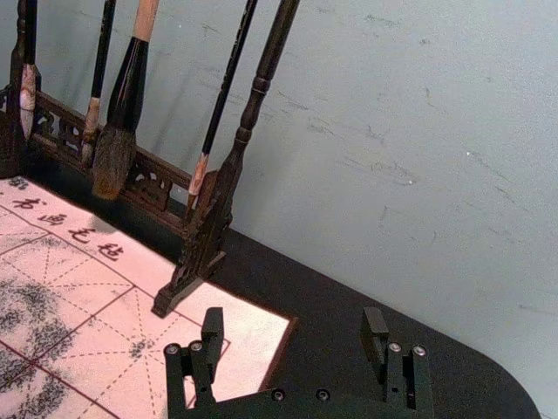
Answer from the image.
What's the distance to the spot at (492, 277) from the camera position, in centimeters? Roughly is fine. It's about 38 centimeters away.
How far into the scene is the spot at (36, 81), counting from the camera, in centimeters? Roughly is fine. Somewhere near 34 centimeters.
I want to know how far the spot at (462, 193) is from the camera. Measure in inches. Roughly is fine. That's 14 inches.
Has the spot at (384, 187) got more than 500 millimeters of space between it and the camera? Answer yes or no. No
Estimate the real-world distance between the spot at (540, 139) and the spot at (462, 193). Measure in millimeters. It comes to 84 millimeters.
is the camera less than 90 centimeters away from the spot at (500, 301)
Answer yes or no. Yes
